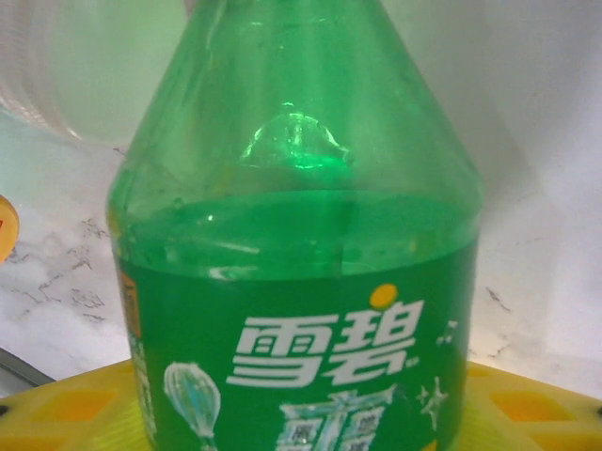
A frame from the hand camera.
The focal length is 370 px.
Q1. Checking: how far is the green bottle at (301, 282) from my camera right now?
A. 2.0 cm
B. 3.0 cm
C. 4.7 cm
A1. C

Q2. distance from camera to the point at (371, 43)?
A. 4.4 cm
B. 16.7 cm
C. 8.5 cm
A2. C

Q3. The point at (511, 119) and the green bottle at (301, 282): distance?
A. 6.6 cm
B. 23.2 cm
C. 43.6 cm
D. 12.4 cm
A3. A

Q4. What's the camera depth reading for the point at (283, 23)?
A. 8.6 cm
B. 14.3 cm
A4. A

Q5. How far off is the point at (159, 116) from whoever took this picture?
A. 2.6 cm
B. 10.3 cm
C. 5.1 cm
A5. B

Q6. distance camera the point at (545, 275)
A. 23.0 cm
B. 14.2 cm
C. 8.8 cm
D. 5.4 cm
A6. C

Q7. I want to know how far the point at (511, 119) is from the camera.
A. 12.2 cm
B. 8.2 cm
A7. B

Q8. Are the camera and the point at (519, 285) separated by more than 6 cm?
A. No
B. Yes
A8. B

